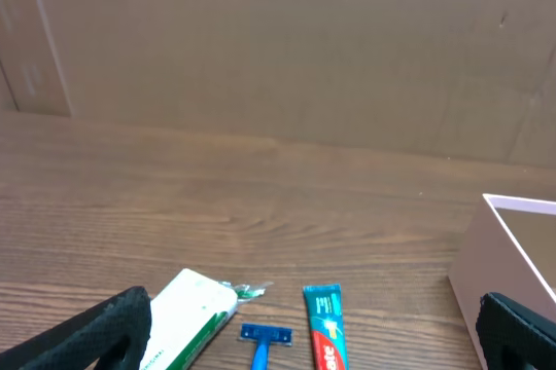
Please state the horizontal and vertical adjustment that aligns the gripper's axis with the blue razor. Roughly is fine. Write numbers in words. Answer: left four centimetres, down fifteen centimetres
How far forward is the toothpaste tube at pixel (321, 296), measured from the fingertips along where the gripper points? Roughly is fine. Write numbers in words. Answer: fifteen centimetres
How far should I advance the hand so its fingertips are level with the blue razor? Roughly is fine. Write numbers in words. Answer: eleven centimetres
